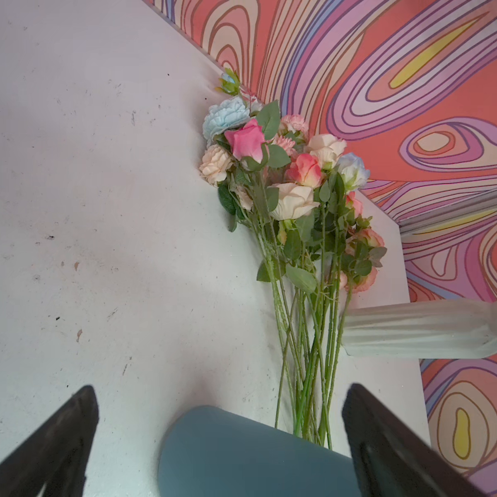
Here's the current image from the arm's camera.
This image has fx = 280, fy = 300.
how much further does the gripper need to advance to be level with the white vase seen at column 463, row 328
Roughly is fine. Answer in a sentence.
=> Along the gripper's pointing direction, the white vase seen at column 463, row 328 lies ahead of the fingertips by 23 cm.
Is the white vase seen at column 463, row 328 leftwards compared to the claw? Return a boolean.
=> False
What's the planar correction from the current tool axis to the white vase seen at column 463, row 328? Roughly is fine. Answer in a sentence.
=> The alignment correction needed for the white vase seen at column 463, row 328 in gripper coordinates is 33 cm to the right and 18 cm down.
